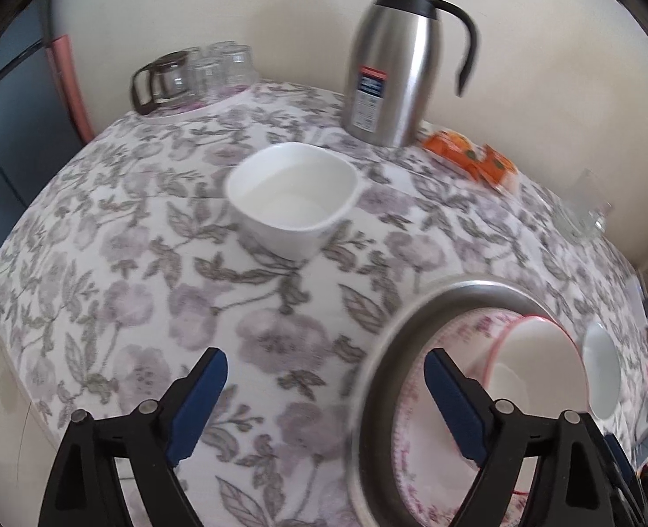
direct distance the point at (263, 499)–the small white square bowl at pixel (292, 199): 28 cm.
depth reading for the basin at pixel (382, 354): 15 cm.
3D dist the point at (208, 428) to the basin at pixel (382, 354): 15 cm.
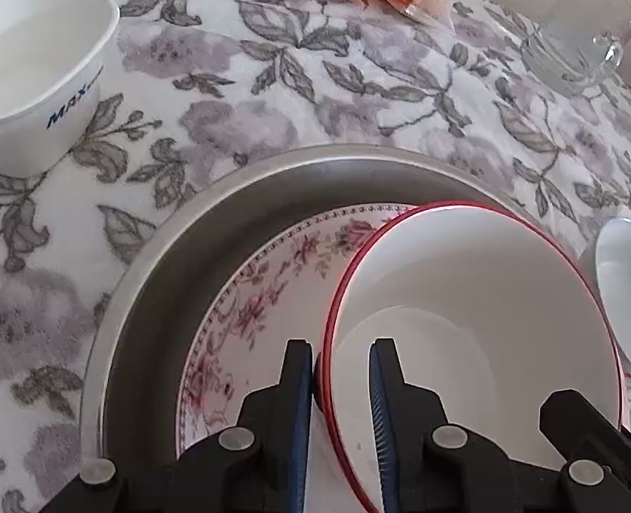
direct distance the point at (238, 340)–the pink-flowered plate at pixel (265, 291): 2 cm.
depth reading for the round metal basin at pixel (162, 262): 15 cm.
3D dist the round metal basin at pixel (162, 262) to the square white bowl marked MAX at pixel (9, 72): 20 cm.
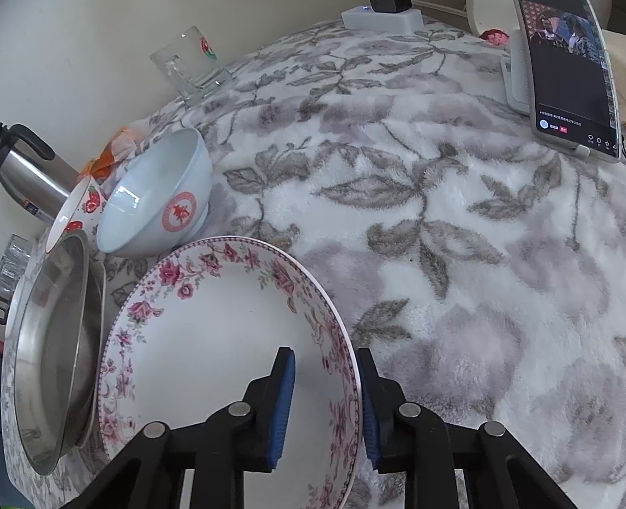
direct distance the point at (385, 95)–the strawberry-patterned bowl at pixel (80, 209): 33 cm.
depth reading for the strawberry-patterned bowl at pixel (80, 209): 24 cm.
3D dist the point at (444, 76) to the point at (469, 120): 7 cm.
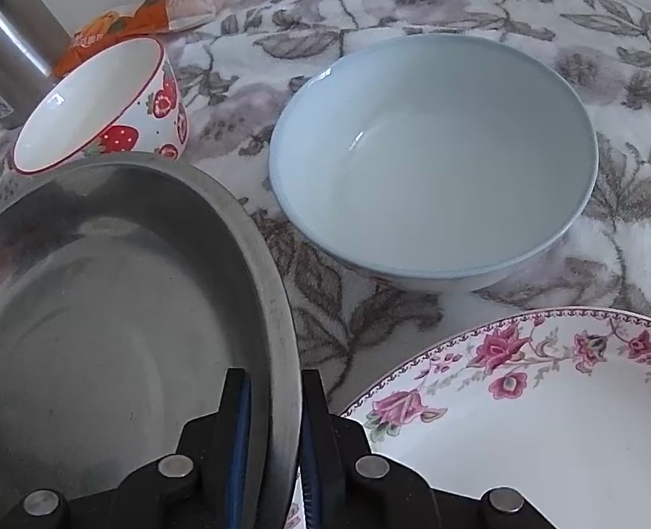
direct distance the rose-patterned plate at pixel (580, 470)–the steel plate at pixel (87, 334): 20 cm.
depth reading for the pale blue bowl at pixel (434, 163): 17 cm.
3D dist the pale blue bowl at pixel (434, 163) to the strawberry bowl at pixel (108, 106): 23 cm.
